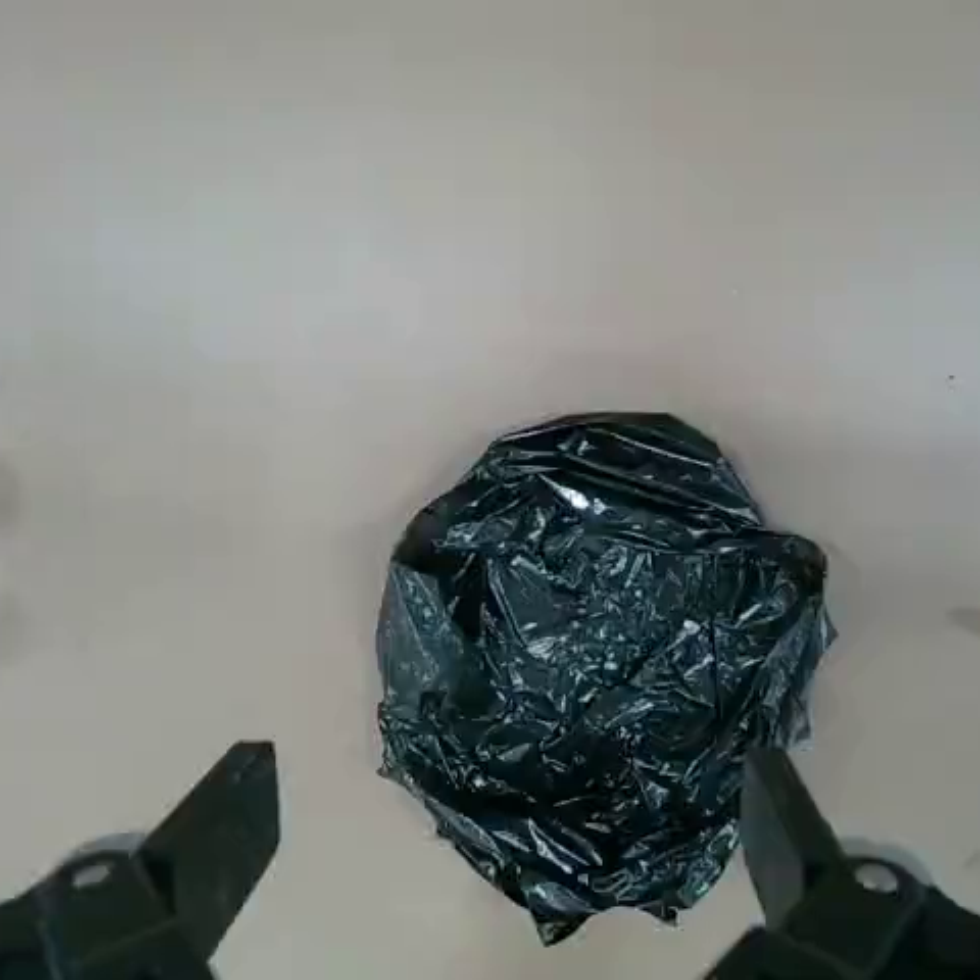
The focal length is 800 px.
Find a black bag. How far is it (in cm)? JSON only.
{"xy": [601, 627], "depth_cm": 60.8}
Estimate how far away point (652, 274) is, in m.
0.572
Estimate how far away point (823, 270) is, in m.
0.570
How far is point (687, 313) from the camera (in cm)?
57.6
